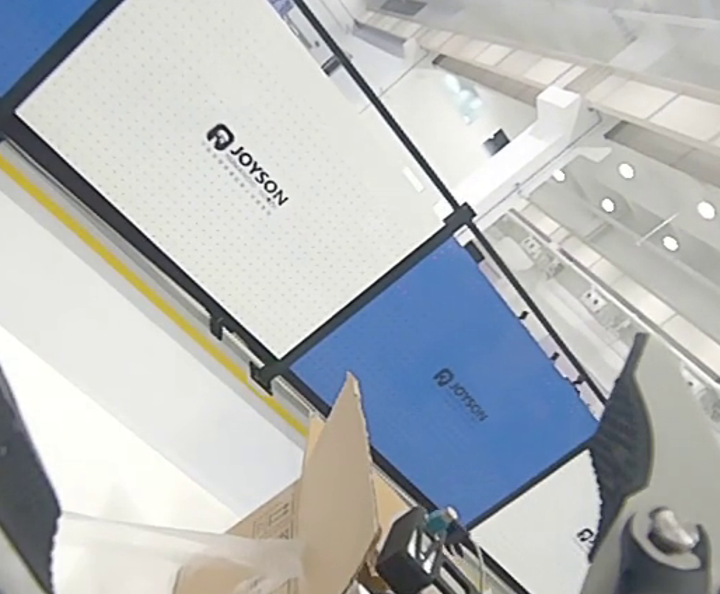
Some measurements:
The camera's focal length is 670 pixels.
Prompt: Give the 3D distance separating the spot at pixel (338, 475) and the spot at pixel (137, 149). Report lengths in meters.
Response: Roughly 2.19 m.

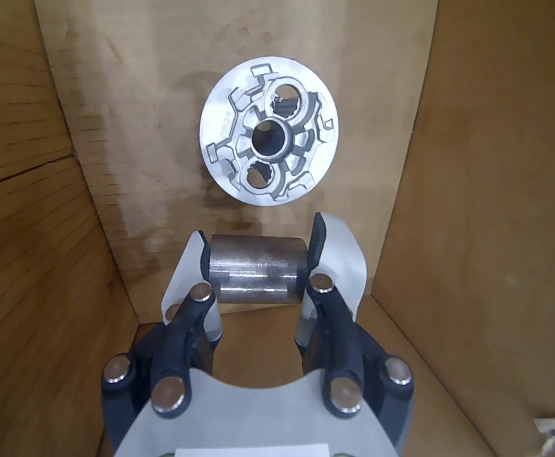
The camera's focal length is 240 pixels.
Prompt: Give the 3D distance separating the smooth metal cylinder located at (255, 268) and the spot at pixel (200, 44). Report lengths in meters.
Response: Roughly 0.12 m.

